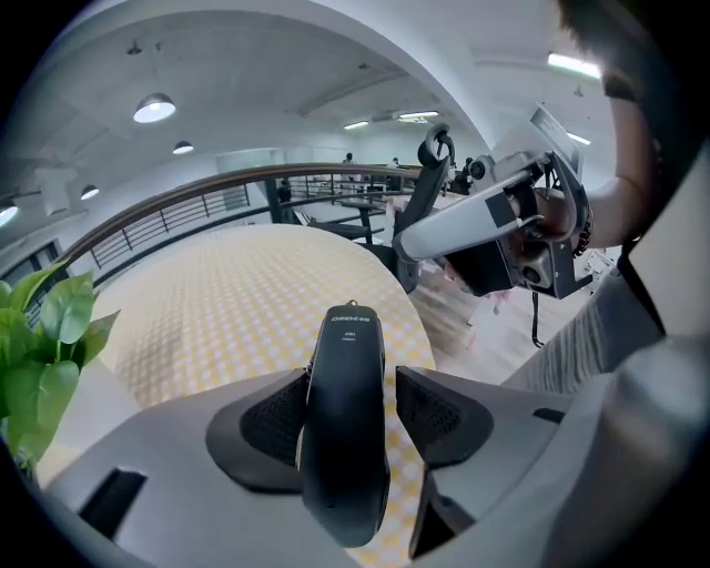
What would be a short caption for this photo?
Gripper holding a black object over a checked tabletop

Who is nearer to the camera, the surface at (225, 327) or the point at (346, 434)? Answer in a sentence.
Between the surface at (225, 327) and the point at (346, 434), the one that comes first in depth is the point at (346, 434).

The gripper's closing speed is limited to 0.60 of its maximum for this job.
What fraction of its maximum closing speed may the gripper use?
0.60 of maximum

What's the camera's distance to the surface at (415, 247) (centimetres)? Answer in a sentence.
The camera sees the surface at (415, 247) at a depth of 9.9 centimetres.

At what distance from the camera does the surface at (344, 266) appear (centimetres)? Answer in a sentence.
The range from the camera to the surface at (344, 266) is 33.1 centimetres.

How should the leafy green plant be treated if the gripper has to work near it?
Move slowly around it and avoid pinching or tearing its leaves.

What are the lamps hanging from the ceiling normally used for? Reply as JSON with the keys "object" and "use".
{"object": "hanging lamps", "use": "lighting the room"}

